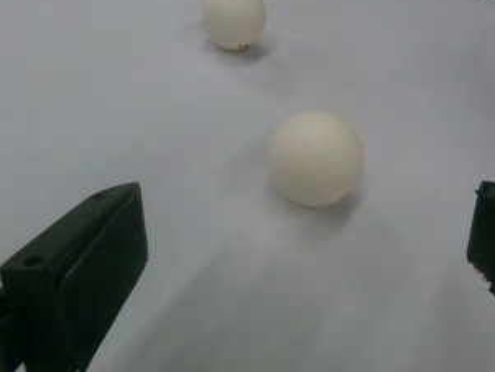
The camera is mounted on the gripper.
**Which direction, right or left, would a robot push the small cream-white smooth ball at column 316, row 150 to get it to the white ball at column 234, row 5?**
Left

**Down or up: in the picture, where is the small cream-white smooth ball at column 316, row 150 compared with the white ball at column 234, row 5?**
Down

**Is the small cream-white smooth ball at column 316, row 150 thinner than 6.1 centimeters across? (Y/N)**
Y

